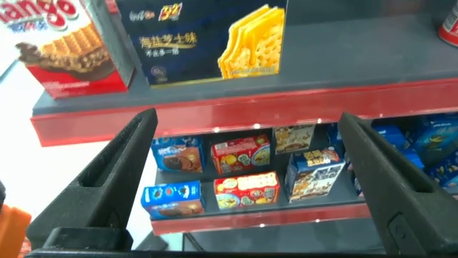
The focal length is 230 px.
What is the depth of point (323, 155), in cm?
46.7
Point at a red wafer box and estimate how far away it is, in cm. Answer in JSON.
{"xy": [68, 46], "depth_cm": 22.2}
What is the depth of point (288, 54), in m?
0.293
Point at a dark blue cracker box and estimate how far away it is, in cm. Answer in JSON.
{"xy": [208, 39], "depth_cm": 23.3}
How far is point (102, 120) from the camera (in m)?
0.261
